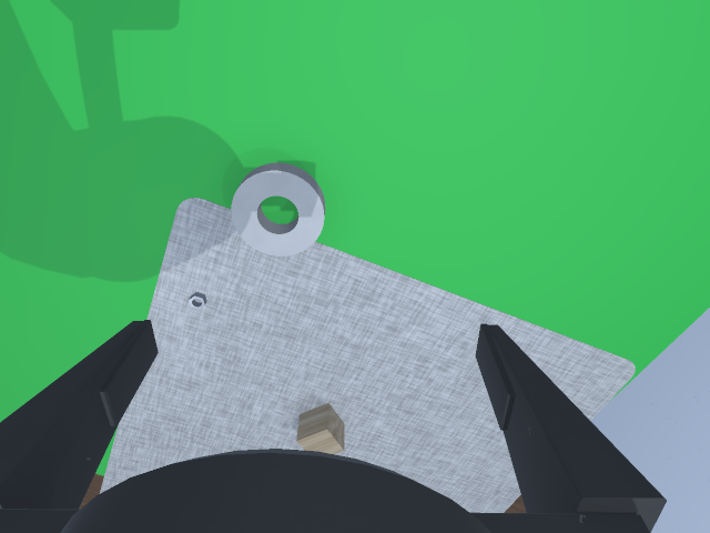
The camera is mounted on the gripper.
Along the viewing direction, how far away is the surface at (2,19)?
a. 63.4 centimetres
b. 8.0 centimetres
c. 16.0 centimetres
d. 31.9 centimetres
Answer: d
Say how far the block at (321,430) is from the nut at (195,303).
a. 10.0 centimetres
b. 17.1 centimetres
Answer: b
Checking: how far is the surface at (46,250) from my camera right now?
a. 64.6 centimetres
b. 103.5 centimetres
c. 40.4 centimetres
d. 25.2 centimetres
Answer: c
